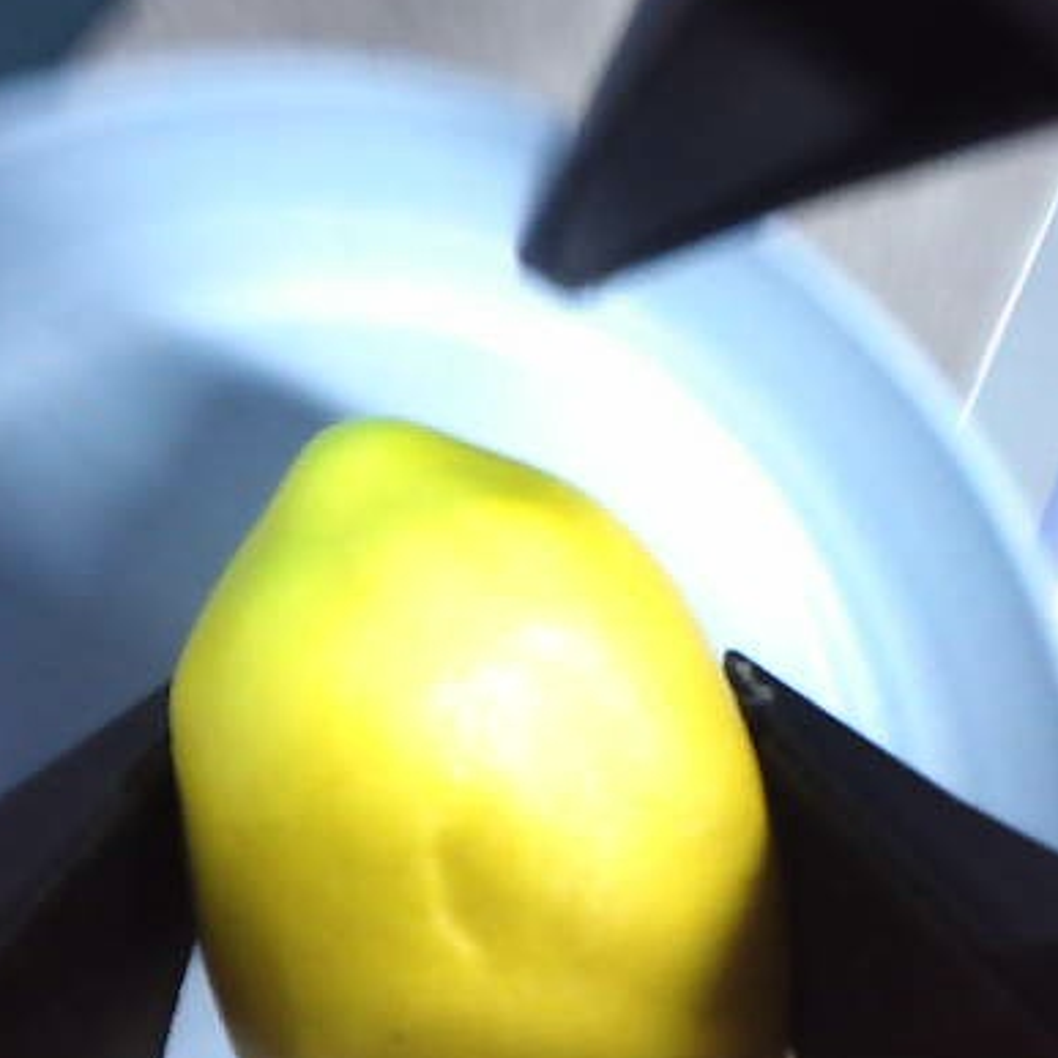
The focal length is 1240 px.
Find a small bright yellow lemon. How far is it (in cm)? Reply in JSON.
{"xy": [479, 775], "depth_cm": 9.1}
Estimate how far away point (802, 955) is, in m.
0.106
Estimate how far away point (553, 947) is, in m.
0.089
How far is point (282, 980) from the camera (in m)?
0.093
